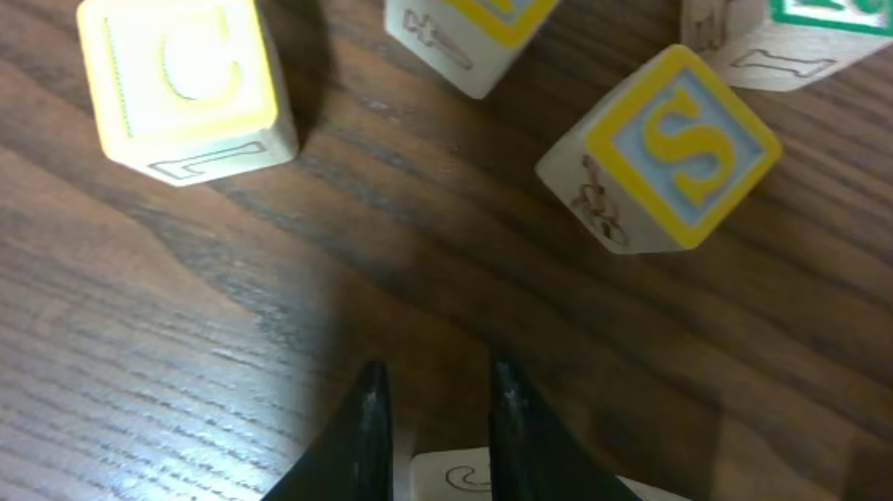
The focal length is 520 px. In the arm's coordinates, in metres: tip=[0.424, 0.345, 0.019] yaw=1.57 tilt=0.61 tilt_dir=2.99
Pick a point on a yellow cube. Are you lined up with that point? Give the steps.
Yellow cube: pixel (658, 164)
Where the gripper would land if lowered vertically: (414, 383)
Gap right in the picture ~ 0.042 m
Gap up in the picture ~ 0.043 m
Picture right, in the arm's axes = (cos(yaw), sin(yaw)) = (cos(1.57), sin(1.57)) = (0.001, 1.000)
Picture up, in the arm's axes = (-sin(yaw), cos(yaw)) = (-1.000, 0.001)
Move = gap right * picture right + gap up * picture up = 0.042 * (0.001, 1.000) + 0.043 * (-1.000, 0.001) = (-0.043, 0.042) m
Goal = tip + move = (0.424, 0.345) + (-0.043, 0.042) = (0.381, 0.387) m
Length of the move = sqrt((-0.043)**2 + 0.042**2) = 0.060 m
Lined up (within 0.02 m)? 0.060 >= 0.02, so no
